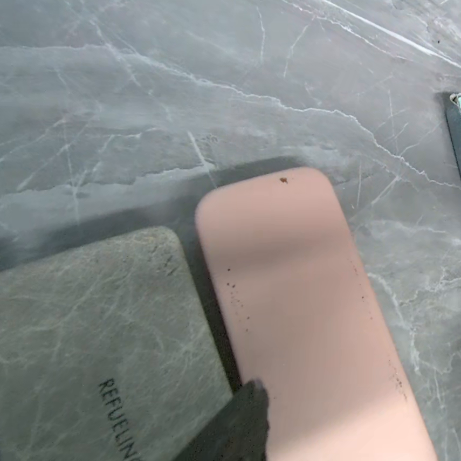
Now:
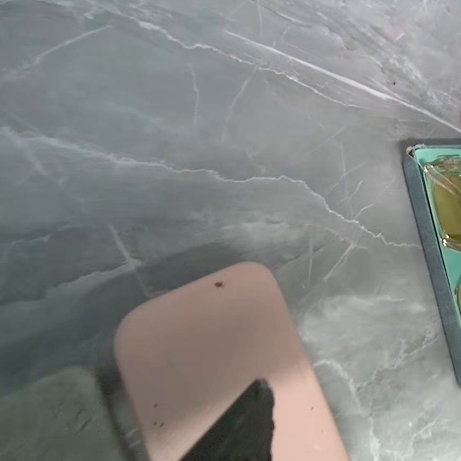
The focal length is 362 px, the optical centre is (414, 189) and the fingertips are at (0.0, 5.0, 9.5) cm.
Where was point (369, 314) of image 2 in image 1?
[412, 240]
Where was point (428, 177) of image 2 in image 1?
out of view
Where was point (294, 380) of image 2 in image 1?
[348, 271]
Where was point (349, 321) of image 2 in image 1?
[393, 243]
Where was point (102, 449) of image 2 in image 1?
[185, 294]
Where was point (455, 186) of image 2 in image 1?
out of view
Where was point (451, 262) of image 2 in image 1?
out of view
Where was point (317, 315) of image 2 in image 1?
[364, 233]
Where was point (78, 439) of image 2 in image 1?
[167, 282]
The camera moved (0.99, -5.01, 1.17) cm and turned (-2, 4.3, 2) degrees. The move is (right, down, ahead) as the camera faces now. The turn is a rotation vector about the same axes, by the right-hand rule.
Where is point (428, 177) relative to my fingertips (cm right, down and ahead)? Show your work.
Same point in image 1: out of view, so can't triangulate
Estimated depth ≈ 26.6 cm
Right of the camera = (x − centre x) × depth ÷ focal length = (428 − 414) × 26.6 ÷ 362 = 1.0 cm
Down from the camera = (y − centre y) × depth ÷ focal length = (177 − 189) × 26.6 ÷ 362 = -0.9 cm
Offset = (right, down, depth) − fingertips = (1.0, -0.9, 26.6) − (0.0, 5.0, 9.5) = (1.0, -5.9, 17.1) cm
Between the fingers? no
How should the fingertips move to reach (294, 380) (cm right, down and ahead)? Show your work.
Same point in image 1: (348, 271)
Lens distortion: small
Without the rotation = (348, 271) rotated by (2, -4.3, -2) degrees = (323, 262)
Shift in y = 262 − 380 = -118 px
Pixels from centre = 262 − 189 = 73 px
Depth = (focal length × move down − pixels from centre × move ahead) ÷ shift = (362 × (-5.01) − 73 × 1.17) ÷ (-118) = (-1813.62 − 85.41) ÷ (-118) = -1899.03 ÷ (-118) = 16.1 cm
Right of the camera ≈ -5.3 cm
Down from the camera ≈ 8.0 cm
Offset = (right, down, depth) − fingertips = (-5.3, 8.0, 16.1) − (0.0, 5.0, 9.5) = (-5.3, 3.0, 6.6) cm
Between the fingers? no
